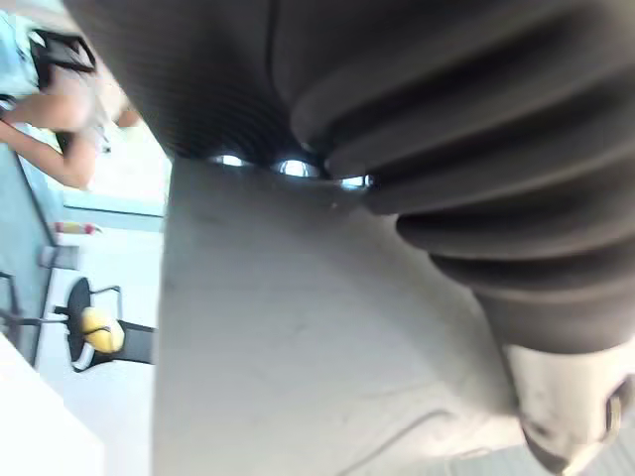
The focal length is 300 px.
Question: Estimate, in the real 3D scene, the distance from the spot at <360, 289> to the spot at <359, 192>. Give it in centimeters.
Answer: approximately 2.8 cm

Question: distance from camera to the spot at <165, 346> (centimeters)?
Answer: approximately 6.3 cm

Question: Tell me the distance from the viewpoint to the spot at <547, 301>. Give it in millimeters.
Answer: approximately 61 mm

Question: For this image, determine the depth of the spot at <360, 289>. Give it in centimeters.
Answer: approximately 7.7 cm

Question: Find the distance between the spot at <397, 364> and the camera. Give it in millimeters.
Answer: approximately 73 mm

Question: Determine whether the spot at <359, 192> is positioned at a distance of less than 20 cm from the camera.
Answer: yes

